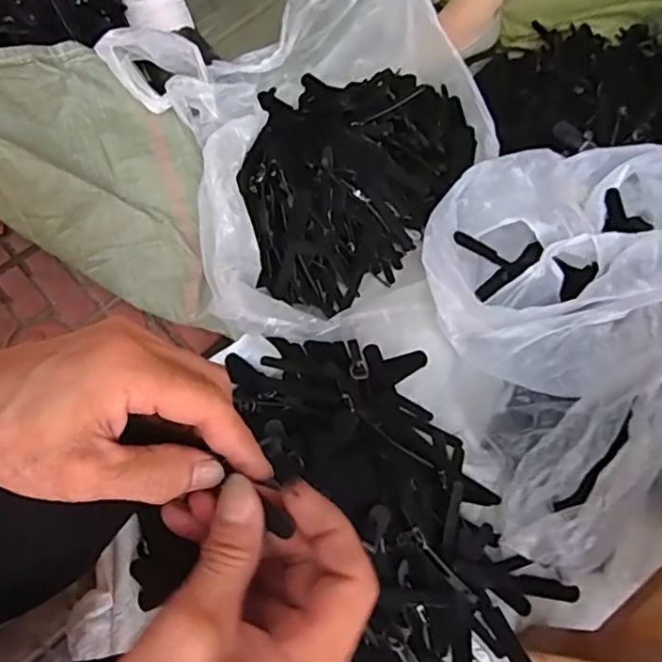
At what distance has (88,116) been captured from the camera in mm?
630

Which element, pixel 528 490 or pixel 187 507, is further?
pixel 528 490

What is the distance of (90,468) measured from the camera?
0.201 m

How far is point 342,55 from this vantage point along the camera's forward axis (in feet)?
2.562

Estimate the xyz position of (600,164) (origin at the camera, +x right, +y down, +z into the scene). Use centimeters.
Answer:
(28.8, -18.8, 73.6)

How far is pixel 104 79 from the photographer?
633mm

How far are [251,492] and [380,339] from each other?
1.453 ft

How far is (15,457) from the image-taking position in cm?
19.5

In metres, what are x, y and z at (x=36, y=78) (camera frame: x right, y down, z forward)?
(-0.326, -0.276, 0.596)

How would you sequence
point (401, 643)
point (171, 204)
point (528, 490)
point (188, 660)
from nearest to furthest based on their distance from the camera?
point (188, 660), point (401, 643), point (528, 490), point (171, 204)

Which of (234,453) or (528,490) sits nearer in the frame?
(234,453)

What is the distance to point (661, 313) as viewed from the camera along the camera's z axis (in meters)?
0.662

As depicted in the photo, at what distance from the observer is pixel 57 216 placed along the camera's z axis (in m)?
0.604

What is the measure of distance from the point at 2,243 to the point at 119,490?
1.951 feet

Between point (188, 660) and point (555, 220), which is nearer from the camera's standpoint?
point (188, 660)

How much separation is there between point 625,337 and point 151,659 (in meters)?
0.556

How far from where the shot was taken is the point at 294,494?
8.90 inches

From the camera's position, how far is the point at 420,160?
2.284 feet

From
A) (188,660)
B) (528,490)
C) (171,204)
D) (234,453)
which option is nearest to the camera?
(188,660)

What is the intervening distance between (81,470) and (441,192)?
57.1 centimetres

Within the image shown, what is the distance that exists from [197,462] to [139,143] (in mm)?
512

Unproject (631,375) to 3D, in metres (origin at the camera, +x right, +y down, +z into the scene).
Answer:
(0.256, 0.040, 0.595)

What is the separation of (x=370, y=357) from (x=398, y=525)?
16.6 centimetres
